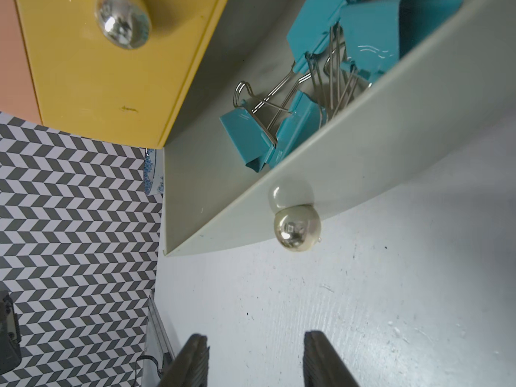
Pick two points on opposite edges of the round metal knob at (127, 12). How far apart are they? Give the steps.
True size ≈ 2.0 cm
Opposite edges: (99, 26), (145, 4)
Size in pixels = √((145 − 99)² + (26 − 4)²) = 51 px
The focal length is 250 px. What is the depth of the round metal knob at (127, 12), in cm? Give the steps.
Depth = focal length × true size / size in pixels = 250 × 2.0 / 51 = 9.8 cm
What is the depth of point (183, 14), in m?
0.11
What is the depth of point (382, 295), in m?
0.13
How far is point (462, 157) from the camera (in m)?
0.11
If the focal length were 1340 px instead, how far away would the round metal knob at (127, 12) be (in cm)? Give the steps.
Depth = focal length × true size / size in pixels = 1340 × 2.0 / 51 = 52.5 cm
